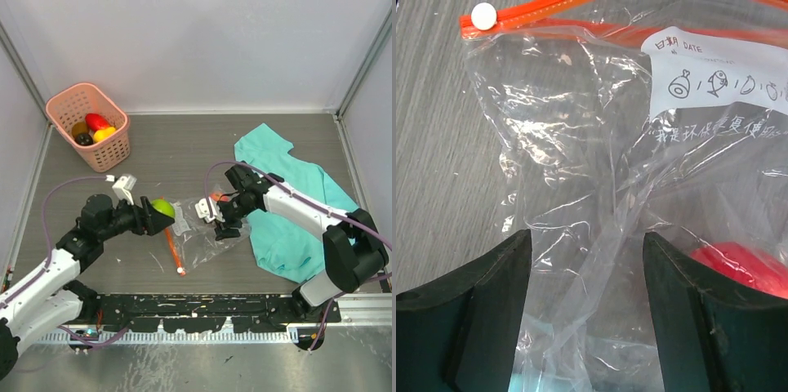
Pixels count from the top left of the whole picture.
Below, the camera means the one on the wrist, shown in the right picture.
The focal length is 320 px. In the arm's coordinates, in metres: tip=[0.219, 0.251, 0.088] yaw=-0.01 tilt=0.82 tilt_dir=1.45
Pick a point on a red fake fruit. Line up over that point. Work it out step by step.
Red fake fruit: pixel (746, 265)
Where the gripper would land: (574, 218)
Error right in the picture ≈ 0.091 m
Error up in the picture ≈ -0.020 m
Picture right, in the arm's axes = (cos(yaw), sin(yaw)) = (cos(-0.01), sin(-0.01)) = (1.000, -0.010)
Picture up, in the arm's axes = (-sin(yaw), cos(yaw)) = (0.010, 1.000)
Move = error right × picture right + error up × picture up = 0.091 × (1.000, -0.010) + (-0.020) × (0.010, 1.000) = (0.091, -0.021) m
Target = tip + move = (0.219, 0.251) + (0.091, -0.021) = (0.310, 0.230) m
Distance to move = √(0.091² + (-0.021)²) = 0.093 m
Lined up before the move (within 0.02 m)? 0.093 ≥ 0.02, so no
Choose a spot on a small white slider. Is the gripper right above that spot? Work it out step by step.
Small white slider: pixel (483, 14)
Where the gripper would land: (574, 218)
Error right in the picture ≈ -0.057 m
Error up in the picture ≈ 0.131 m
Picture right, in the arm's axes = (cos(yaw), sin(yaw)) = (cos(-0.01), sin(-0.01)) = (1.000, -0.010)
Picture up, in the arm's axes = (-sin(yaw), cos(yaw)) = (0.010, 1.000)
Move = error right × picture right + error up × picture up = -0.057 × (1.000, -0.010) + 0.131 × (0.010, 1.000) = (-0.056, 0.132) m
Target = tip + move = (0.219, 0.251) + (-0.056, 0.132) = (0.163, 0.383) m
Distance to move = √((-0.056)² + 0.132²) = 0.143 m
Lined up (within 0.02 m)? 0.143 ≥ 0.02, so no
